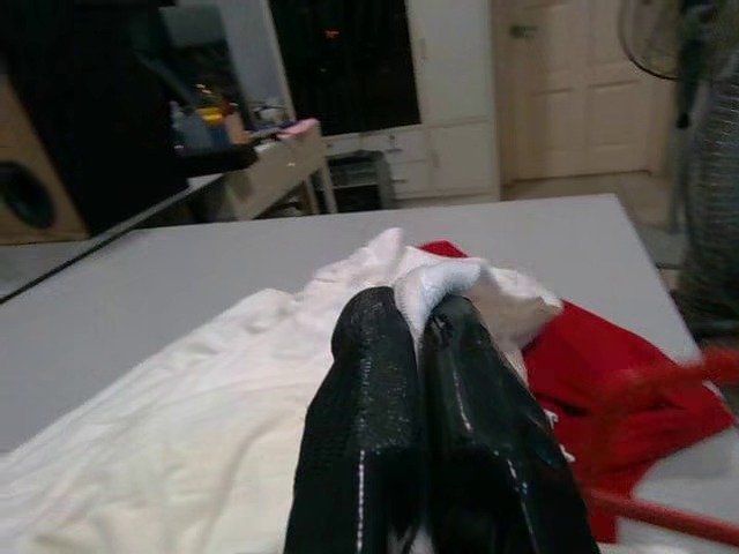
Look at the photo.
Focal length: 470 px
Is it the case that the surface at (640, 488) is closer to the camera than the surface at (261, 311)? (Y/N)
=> Y
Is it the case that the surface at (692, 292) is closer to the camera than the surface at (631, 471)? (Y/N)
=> N
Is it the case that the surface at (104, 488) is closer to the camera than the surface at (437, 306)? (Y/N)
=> N
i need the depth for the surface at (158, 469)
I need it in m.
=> 0.236 metres
